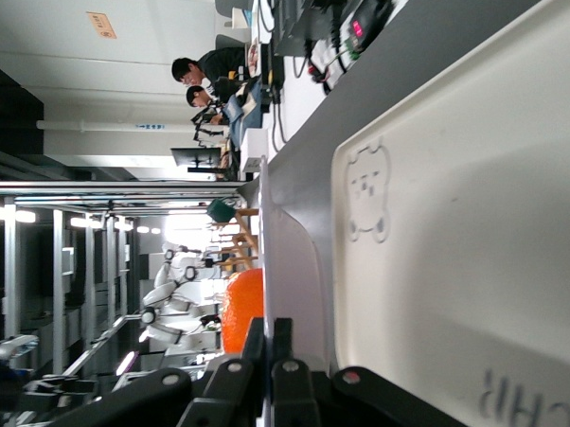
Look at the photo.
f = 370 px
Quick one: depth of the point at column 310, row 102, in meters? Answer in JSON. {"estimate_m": 0.656}
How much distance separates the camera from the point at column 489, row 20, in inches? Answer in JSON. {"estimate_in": 8.3}
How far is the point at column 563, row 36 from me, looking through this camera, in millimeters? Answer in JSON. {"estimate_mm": 164}
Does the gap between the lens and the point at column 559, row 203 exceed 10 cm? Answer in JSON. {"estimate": true}
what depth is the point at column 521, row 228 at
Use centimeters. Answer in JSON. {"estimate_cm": 18.7}
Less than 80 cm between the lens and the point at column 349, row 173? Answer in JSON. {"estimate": true}
